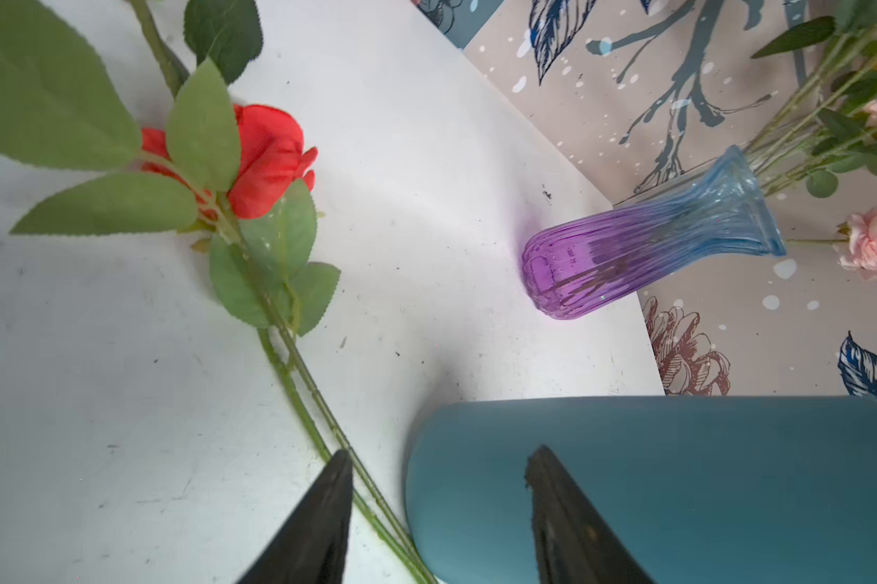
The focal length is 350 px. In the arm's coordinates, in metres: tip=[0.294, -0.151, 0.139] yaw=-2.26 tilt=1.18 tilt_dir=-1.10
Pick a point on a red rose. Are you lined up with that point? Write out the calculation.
Red rose: pixel (276, 163)
Going straight down, the gripper lands at: (252, 479)
Error right in the image ≈ -0.043 m (measured in the arm's xy plane; from this camera angle, the point appears right of the landing spot)
Error up in the image ≈ 0.121 m
Image right, in the arm's axes = (cos(yaw), sin(yaw)) = (cos(-2.26), sin(-2.26)) = (-0.636, -0.772)
Image up, in the arm's axes = (-sin(yaw), cos(yaw)) = (0.772, -0.636)
Move = error right × image right + error up × image up = -0.043 × (-0.636, -0.772) + 0.121 × (0.772, -0.636) = (0.121, -0.044) m
New position = tip + move = (0.294, -0.151) + (0.121, -0.044) = (0.415, -0.195) m
Length of the move = √(0.121² + (-0.044)²) = 0.129 m
Lined up (within 0.02 m)? 0.129 ≥ 0.02, so no
